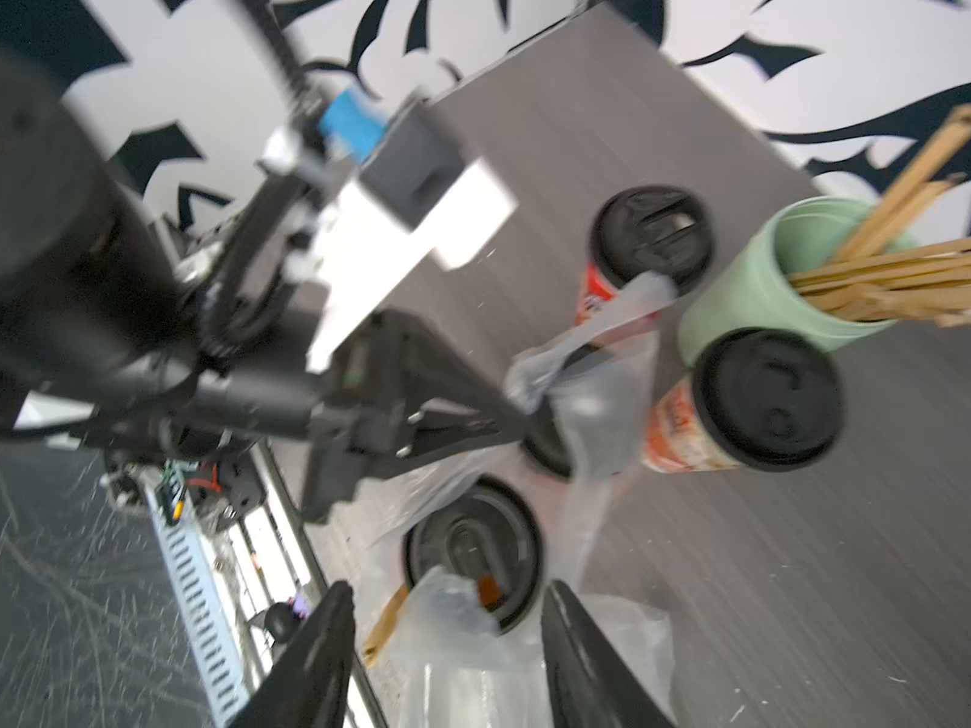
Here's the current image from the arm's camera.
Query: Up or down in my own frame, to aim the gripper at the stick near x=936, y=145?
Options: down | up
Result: up
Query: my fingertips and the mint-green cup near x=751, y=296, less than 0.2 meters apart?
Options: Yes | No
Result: No
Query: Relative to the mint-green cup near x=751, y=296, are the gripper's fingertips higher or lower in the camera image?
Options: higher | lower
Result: lower
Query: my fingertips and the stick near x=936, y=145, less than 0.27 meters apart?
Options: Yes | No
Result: No
